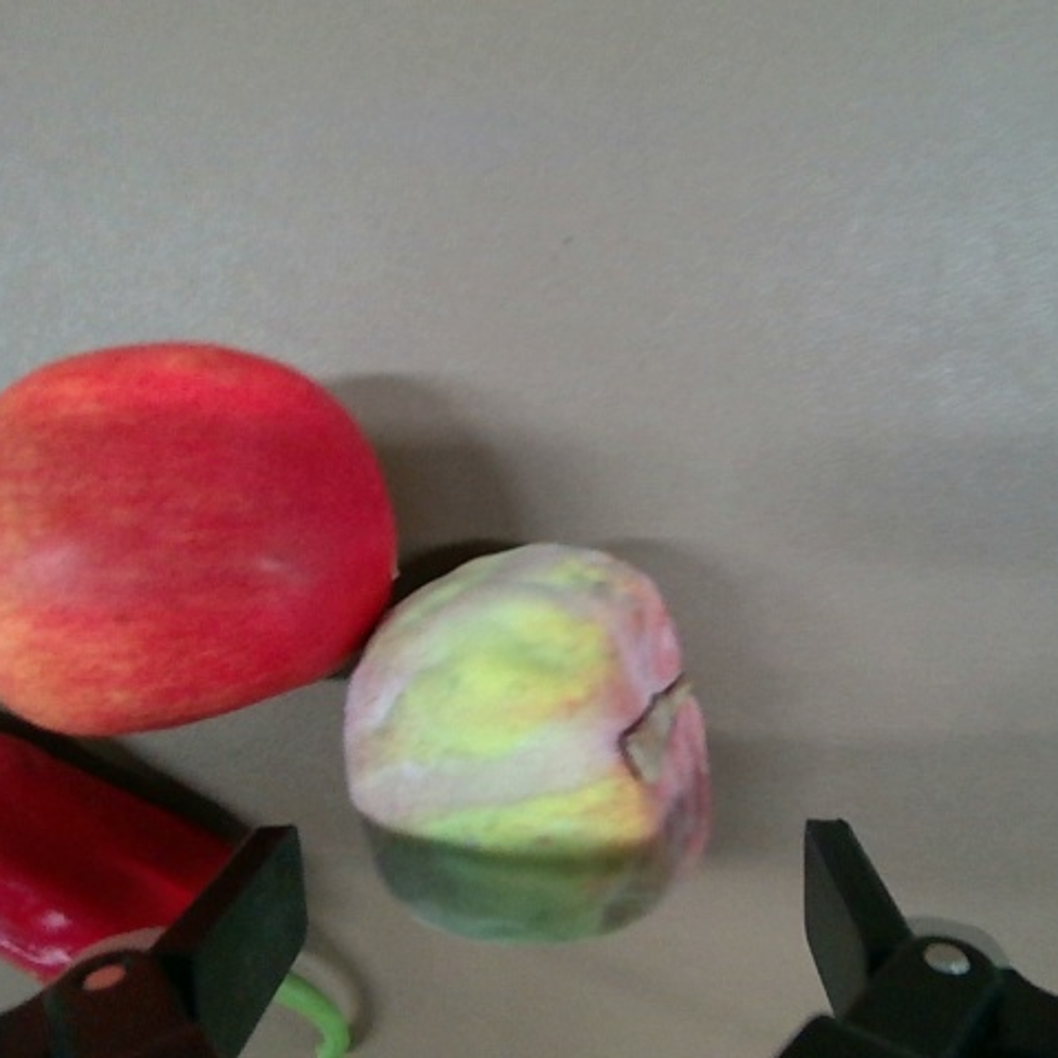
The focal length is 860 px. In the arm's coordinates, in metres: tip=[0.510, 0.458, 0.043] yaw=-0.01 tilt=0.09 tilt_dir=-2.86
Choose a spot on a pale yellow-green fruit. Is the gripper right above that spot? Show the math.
Pale yellow-green fruit: at (530, 739)
Spot straight below the gripper: (555, 842)
Error right in the image ≈ 0.001 m
Error up in the image ≈ 0.032 m
Image right, in the arm's axes = (cos(yaw), sin(yaw)) = (cos(-0.01), sin(-0.01)) = (1.000, -0.010)
Image up, in the arm's axes = (-sin(yaw), cos(yaw)) = (0.010, 1.000)
Move = error right × image right + error up × image up = 0.001 × (1.000, -0.010) + 0.032 × (0.010, 1.000) = (0.001, 0.032) m
Target = tip + move = (0.510, 0.458) + (0.001, 0.032) = (0.511, 0.490) m
Length of the move = √(0.001² + 0.032²) = 0.032 m
Lined up (within 0.02 m)? 0.032 ≥ 0.02, so no
